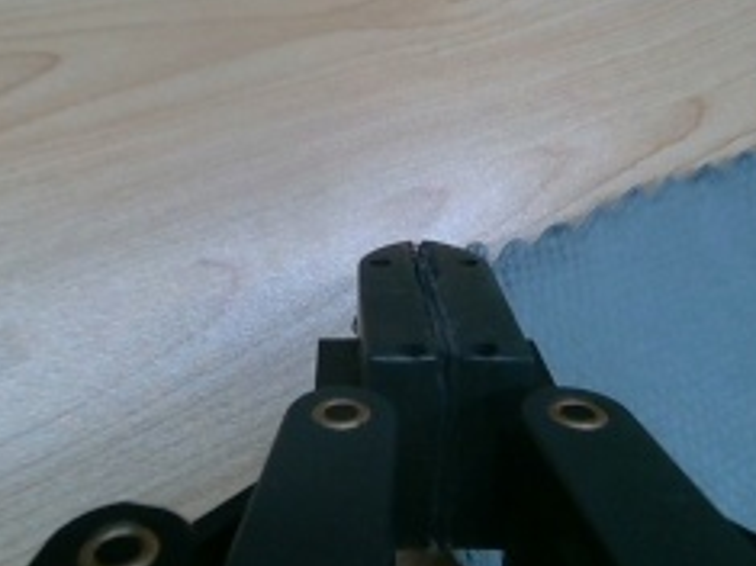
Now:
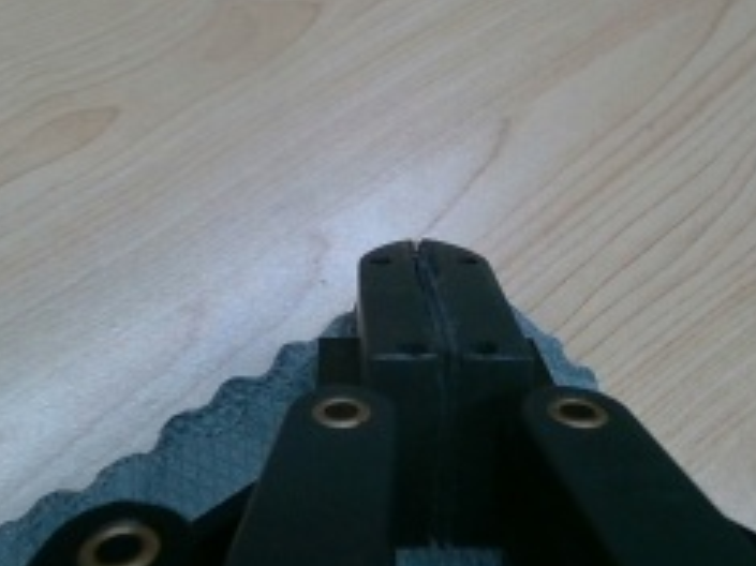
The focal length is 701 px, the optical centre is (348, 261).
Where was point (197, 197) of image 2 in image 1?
[686, 24]
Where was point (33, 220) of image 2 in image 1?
[568, 11]
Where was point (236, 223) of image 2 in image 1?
[717, 50]
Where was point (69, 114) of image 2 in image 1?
out of view
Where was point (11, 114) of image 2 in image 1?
out of view
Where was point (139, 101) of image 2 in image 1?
out of view
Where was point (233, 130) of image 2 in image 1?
out of view
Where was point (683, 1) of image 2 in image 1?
out of view
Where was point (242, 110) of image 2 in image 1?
out of view
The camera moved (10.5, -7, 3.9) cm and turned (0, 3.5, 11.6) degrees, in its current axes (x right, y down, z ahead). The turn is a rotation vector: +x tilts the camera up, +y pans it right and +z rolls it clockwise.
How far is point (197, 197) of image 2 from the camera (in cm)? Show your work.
In image 1: (686, 24)
Lens distortion: small
Without the rotation = (686, 24) rotated by (0, -3.5, -11.6) degrees = (582, -27)
Shift in x = 582 - 197 = 385 px
Pixels from centre = 582 - 348 = 234 px
Depth = (focal length * move right - pixels from centre * move ahead) / shift = (701 * 10.5 - 234 * 3.9) / 385 = (7360.5 - 912.6) / 385 = 6447.9 / 385 = 16.7 cm
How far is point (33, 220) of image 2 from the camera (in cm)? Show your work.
In image 1: (568, 11)
Lens distortion: small
Without the rotation = (568, 11) rotated by (0, -3.5, -11.6) degrees = (469, -20)
Shift in x = 469 - 33 = 436 px
Pixels from centre = 469 - 348 = 121 px
Depth = (focal length * move right - pixels from centre * move ahead) / shift = (701 * 10.5 - 121 * 3.9) / 436 = (7360.5 - 471.9) / 436 = 6888.6 / 436 = 15.8 cm
